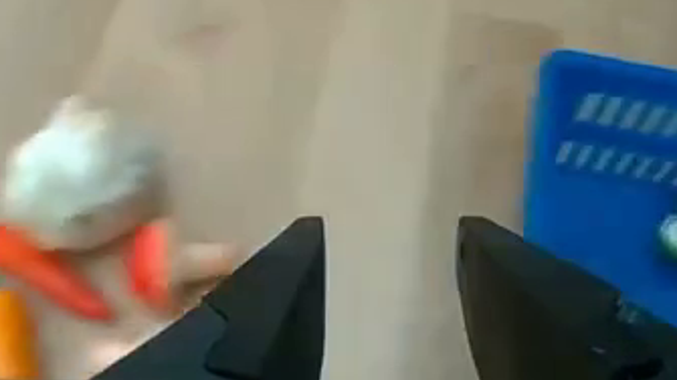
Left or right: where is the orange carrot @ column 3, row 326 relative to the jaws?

I'd say left.

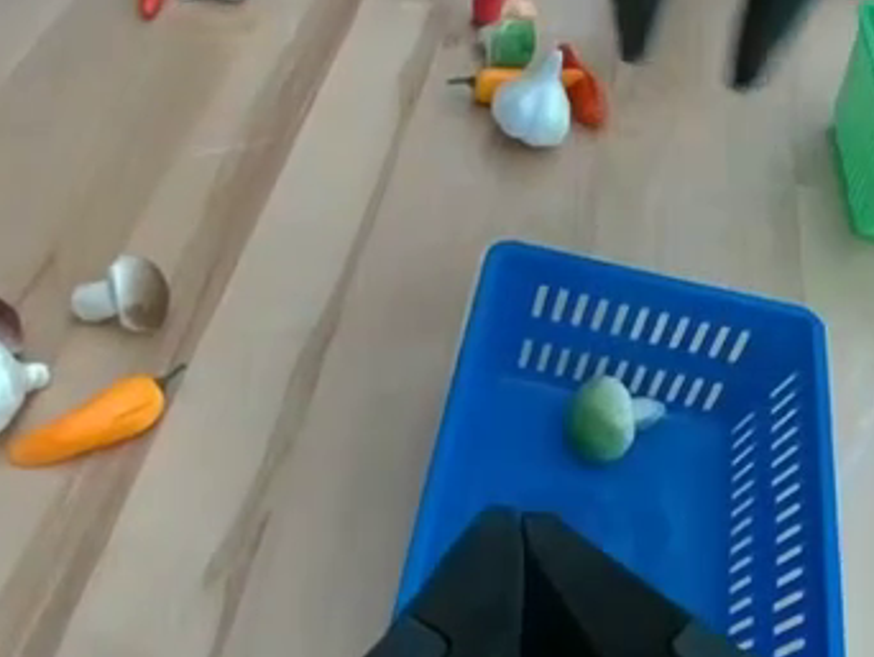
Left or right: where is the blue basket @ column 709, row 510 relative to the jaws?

I'd say right.

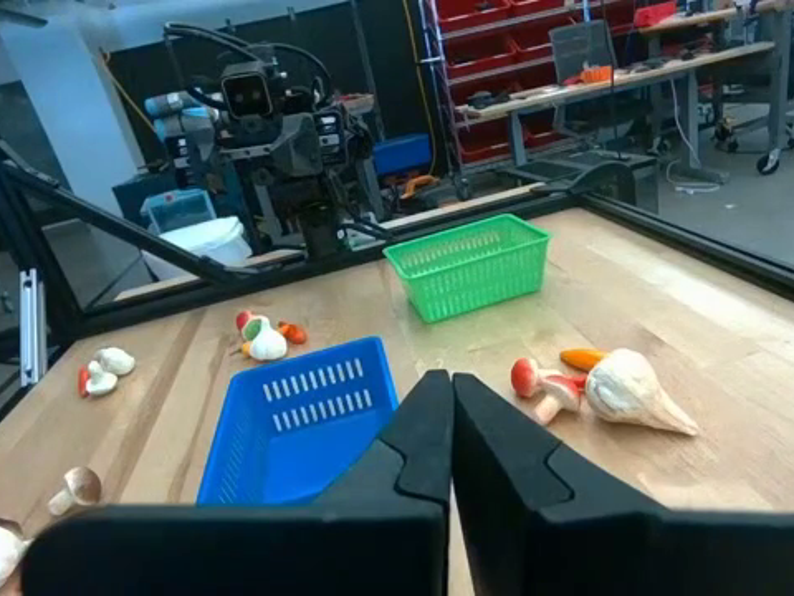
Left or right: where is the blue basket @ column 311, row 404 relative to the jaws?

I'd say left.

